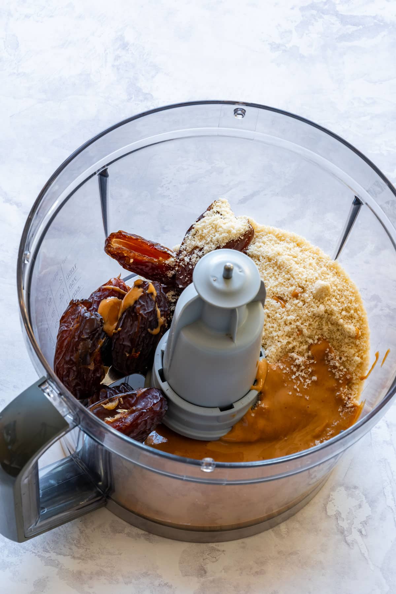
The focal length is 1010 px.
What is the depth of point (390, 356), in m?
0.504
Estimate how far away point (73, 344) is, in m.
0.466
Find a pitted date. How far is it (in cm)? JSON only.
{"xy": [79, 349], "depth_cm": 46.7}
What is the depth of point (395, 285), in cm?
52.4
